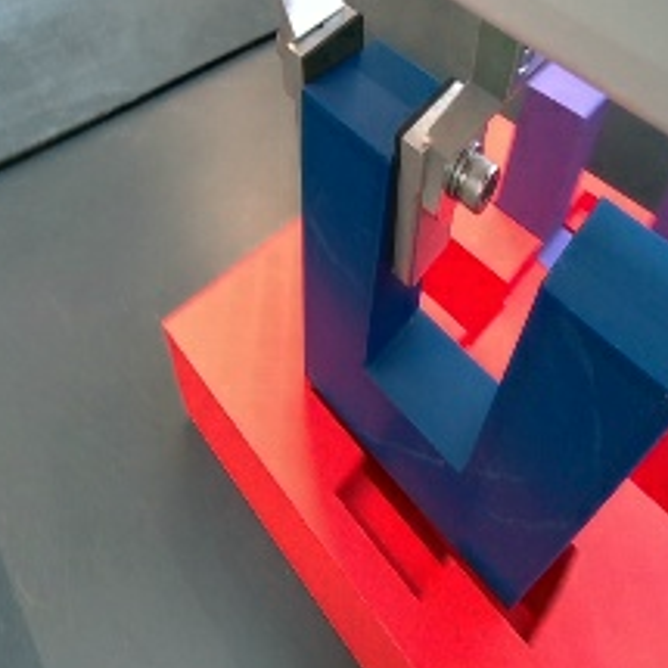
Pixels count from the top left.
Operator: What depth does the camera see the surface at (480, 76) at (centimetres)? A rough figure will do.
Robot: 11 centimetres
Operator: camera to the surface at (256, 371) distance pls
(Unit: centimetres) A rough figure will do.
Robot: 20 centimetres
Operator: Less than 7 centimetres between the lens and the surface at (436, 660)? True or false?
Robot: false
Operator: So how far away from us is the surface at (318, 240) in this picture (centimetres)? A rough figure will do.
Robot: 15 centimetres
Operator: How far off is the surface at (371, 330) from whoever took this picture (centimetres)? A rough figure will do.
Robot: 15 centimetres
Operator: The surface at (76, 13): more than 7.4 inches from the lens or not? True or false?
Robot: true
